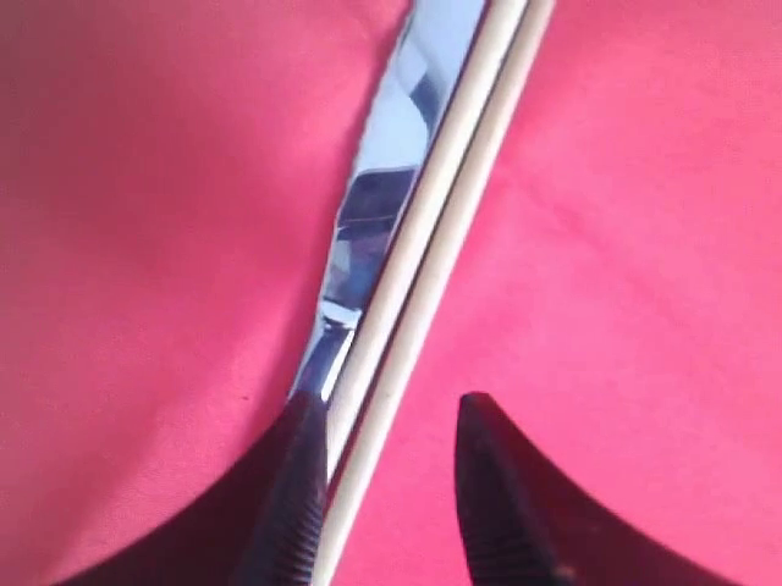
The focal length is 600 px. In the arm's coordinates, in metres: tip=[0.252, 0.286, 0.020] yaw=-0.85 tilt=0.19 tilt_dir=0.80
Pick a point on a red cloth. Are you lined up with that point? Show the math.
Red cloth: at (180, 134)
Going straight down, the gripper lands at: (394, 386)
Offset right in the picture ≈ -0.053 m
Offset up in the picture ≈ 0.059 m
Picture right, in the arm's axes = (cos(yaw), sin(yaw)) = (cos(-0.85), sin(-0.85)) = (0.660, -0.751)
Picture up, in the arm's axes = (-sin(yaw), cos(yaw)) = (0.751, 0.660)
Move = offset right × picture right + offset up × picture up = -0.053 × (0.660, -0.751) + 0.059 × (0.751, 0.660) = (0.009, 0.079) m
Goal = tip + move = (0.252, 0.286) + (0.009, 0.079) = (0.261, 0.365) m
Length of the move = √(0.009² + 0.079²) = 0.080 m
Lined up (within 0.02 m)? 0.080 ≥ 0.02, so no
